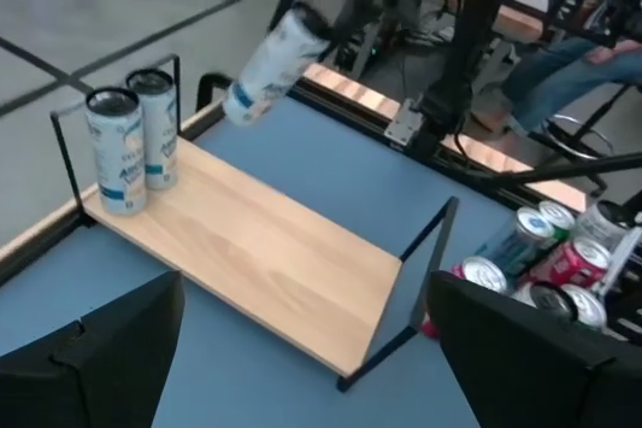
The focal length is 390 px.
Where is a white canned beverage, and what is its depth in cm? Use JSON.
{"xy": [296, 42], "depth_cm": 40.5}
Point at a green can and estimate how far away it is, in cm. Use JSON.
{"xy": [557, 215], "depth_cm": 59.1}
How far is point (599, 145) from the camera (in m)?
2.723
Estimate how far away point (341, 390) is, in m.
0.470
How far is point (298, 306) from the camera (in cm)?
47.9
